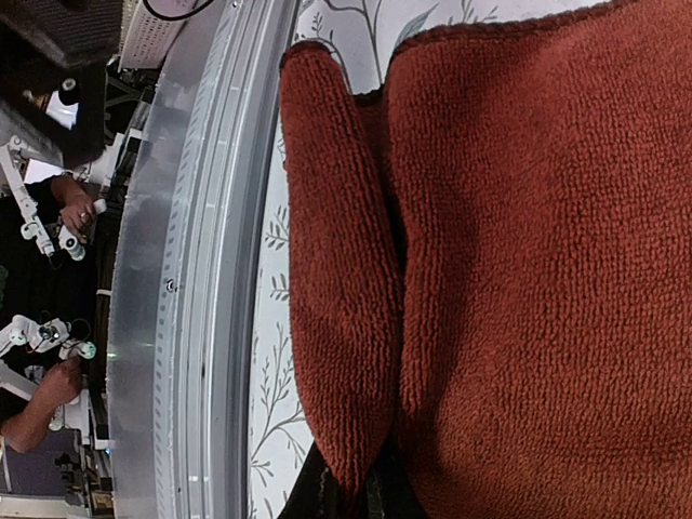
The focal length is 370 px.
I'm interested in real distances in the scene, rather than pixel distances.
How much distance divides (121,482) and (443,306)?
592mm

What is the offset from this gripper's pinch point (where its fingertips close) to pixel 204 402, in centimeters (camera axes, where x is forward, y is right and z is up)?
(10.0, -8.5, -3.3)

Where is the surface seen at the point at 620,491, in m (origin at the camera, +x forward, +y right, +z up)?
(0.047, 0.052, -0.045)

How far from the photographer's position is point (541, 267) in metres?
0.068

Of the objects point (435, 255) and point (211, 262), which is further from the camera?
point (211, 262)

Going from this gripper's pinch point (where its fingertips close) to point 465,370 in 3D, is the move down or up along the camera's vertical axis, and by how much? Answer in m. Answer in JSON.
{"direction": "up", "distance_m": 0.027}

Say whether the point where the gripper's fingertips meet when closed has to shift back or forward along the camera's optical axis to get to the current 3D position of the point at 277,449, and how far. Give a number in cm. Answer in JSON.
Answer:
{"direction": "forward", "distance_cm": 4.2}

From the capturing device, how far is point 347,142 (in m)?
0.085

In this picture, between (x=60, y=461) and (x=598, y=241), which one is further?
(x=60, y=461)

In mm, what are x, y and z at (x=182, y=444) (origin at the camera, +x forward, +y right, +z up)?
(215, -115, -130)

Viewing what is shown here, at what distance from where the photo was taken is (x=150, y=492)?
276mm

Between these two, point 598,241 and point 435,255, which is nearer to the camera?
point 598,241

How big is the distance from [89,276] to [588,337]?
0.976m

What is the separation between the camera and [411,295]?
0.268ft

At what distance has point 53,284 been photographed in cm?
70.5

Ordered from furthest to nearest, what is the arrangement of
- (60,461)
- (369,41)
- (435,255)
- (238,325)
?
(60,461) > (238,325) > (369,41) > (435,255)

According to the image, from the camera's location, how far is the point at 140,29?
56.9cm

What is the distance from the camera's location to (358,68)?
0.442ft

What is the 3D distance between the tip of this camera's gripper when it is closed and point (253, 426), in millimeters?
76

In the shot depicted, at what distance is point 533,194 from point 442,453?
0.062m

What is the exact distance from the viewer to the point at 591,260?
61 millimetres

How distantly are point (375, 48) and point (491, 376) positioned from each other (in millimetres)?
123

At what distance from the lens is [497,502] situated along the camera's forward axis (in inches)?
2.57

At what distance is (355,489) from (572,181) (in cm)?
7.9

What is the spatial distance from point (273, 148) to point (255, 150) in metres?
0.041

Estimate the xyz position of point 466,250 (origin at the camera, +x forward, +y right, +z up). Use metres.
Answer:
(0.081, 0.027, 0.002)

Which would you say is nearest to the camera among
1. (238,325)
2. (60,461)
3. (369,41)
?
(369,41)
